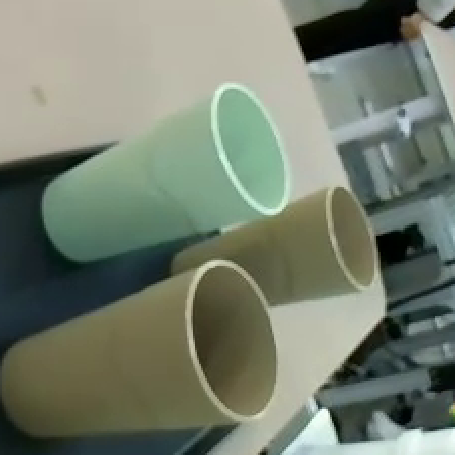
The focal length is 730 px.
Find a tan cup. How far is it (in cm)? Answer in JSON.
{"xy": [178, 355], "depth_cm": 35.0}
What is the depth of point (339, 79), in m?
3.96
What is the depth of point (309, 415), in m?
1.04
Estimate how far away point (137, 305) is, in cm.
38.0
